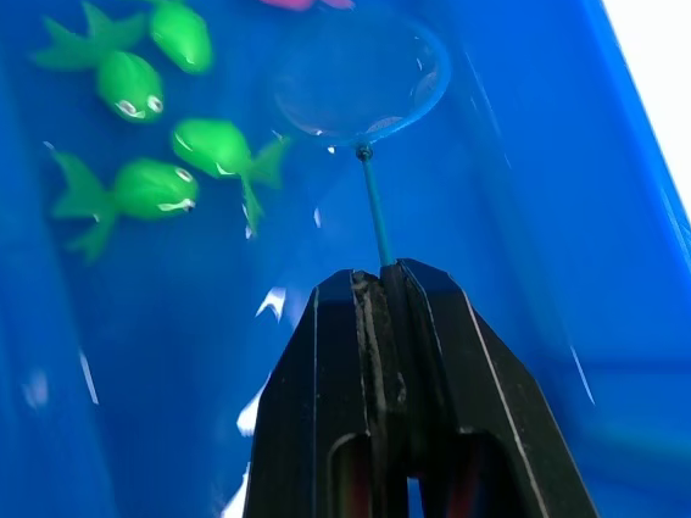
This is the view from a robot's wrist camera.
Q1. Find the tub. Give the pixel, then the depth in mm. If something is missing from the image, reply skip.
A1. (x=641, y=199), 154 mm

Q2. Could you estimate how far the spot at (x=418, y=347) is from the camera? Roughly is fine.
A2. I'd say 69 mm.

Q3. How far off is the spot at (x=653, y=185) from whoever took this picture? Roughly is fine.
A3. Approximately 148 mm.

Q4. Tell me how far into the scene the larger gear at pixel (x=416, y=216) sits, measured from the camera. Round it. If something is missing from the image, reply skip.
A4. skip

